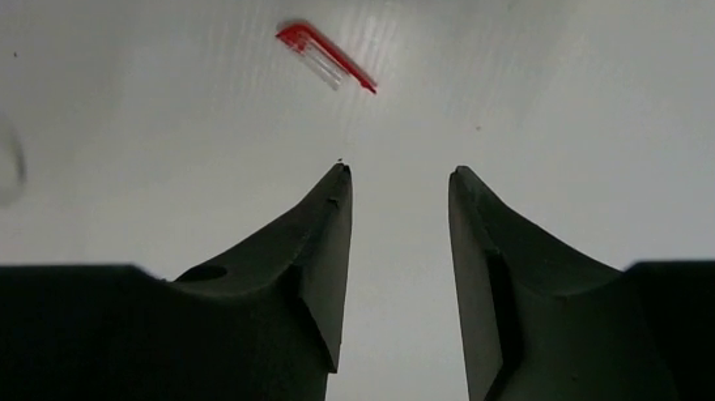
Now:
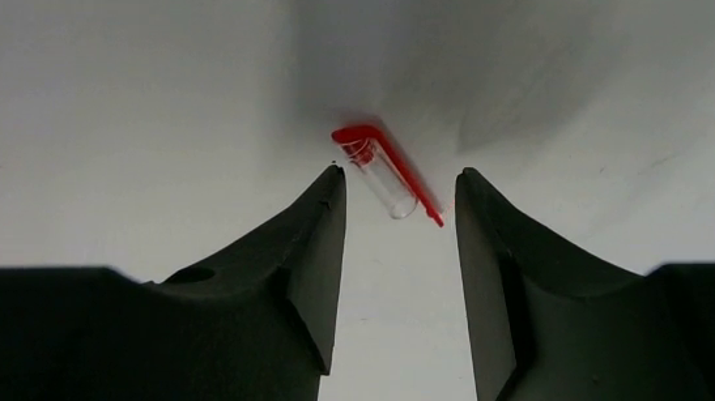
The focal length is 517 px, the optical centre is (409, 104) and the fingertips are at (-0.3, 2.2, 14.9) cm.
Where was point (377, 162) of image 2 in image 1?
[312, 49]
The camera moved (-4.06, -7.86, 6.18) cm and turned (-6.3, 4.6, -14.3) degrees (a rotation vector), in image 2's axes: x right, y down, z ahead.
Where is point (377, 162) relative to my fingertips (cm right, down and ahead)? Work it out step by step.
In image 1: (312, 49)
Lens distortion: small
Without the rotation = (312, 49) rotated by (6.3, -4.6, 14.3) degrees = (291, -39)
Shift in y = -39 - 162 = -201 px
Pixels from centre = -39 - 104 = -143 px
Depth = (focal length · move down - pixels from centre · move ahead) / shift = (517 · (-7.86) - (-143) · 6.18) / (-201) = (-4063.62 - (-883.74)) / (-201) = -3179.88 / (-201) = 15.8 cm
Right of the camera = (x - centre x) · depth / focal length = (377 - 409) · 15.8 / 517 = -1.0 cm
Down from the camera = (y - centre y) · depth / focal length = (162 - 104) · 15.8 / 517 = 1.8 cm
Offset = (right, down, depth) - fingertips = (-1.0, 1.8, 15.8) - (-0.3, 2.2, 14.9) = (-0.7, -0.4, 0.9) cm
Would closing now pinch that exact spot? maybe
